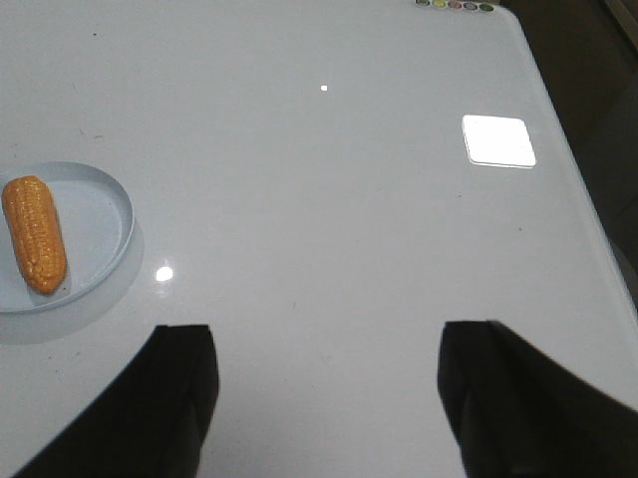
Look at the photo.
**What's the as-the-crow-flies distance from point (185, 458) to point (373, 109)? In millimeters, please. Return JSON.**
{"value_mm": 637}

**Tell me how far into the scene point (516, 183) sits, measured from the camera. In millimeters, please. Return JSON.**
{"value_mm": 617}

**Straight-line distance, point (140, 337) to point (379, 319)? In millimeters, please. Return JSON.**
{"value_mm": 227}

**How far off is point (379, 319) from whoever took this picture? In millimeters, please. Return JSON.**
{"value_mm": 486}

